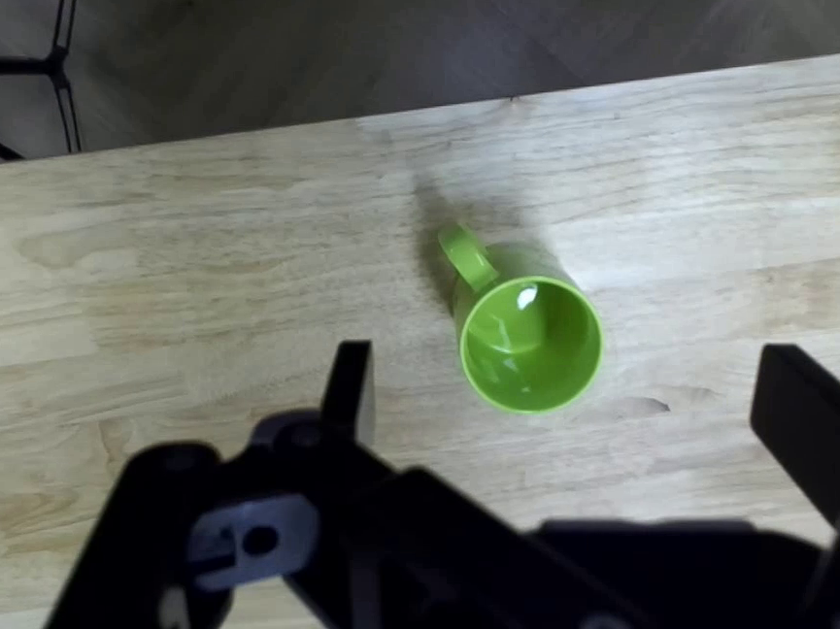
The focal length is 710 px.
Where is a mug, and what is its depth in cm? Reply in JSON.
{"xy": [523, 312], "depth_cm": 50.1}
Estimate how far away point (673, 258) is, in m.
0.502
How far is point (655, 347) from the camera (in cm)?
52.1
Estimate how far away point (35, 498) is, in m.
0.540
